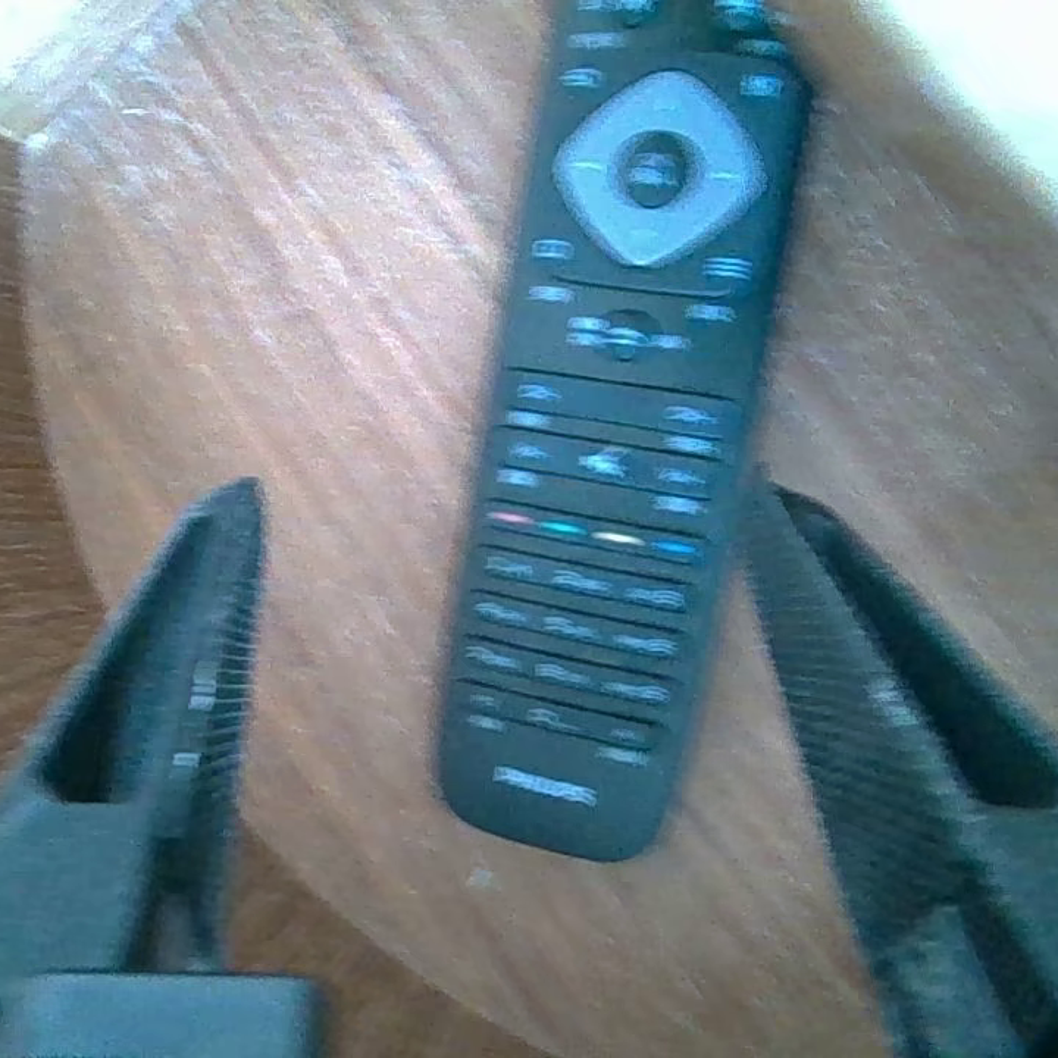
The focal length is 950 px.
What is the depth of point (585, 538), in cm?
18.1
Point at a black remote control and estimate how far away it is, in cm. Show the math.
Position in the image: (676, 97)
Opposite edges: (489, 400), (749, 443)
Apparent size = √((749 − 489)² + (443 − 400)²) = 264 px
Physical size ≈ 4.9 cm
Depth = focal length × physical size ÷ apparent size = 950 × 4.9 ÷ 264 = 17.6 cm
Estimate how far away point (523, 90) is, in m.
0.19
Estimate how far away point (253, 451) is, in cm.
22.1
